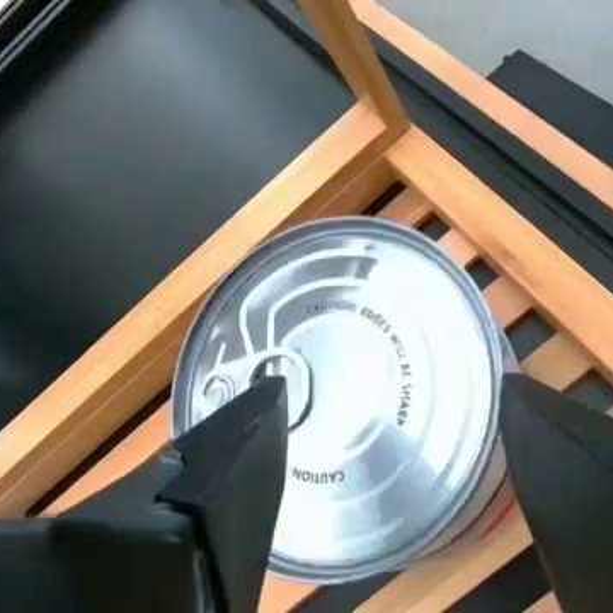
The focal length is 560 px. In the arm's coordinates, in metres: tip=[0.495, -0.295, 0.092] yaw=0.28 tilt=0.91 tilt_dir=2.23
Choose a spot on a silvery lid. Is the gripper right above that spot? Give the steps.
Silvery lid: at (360, 383)
Going straight down, the gripper lands at: (411, 418)
Error right in the picture ~ -0.012 m
Error up in the picture ~ 0.010 m
Picture right, in the arm's axes = (cos(yaw), sin(yaw)) = (cos(0.28), sin(0.28)) = (0.961, 0.276)
Picture up, in the arm's axes = (-sin(yaw), cos(yaw)) = (-0.276, 0.961)
Move = error right * picture right + error up * picture up = -0.012 * (0.961, 0.276) + 0.010 * (-0.276, 0.961) = (-0.014, 0.006) m
Goal = tip + move = (0.495, -0.295) + (-0.014, 0.006) = (0.481, -0.289) m
Length of the move = sqrt((-0.014)**2 + 0.006**2) = 0.015 m
Lined up (within 0.02 m)? 0.015 < 0.02, so yes
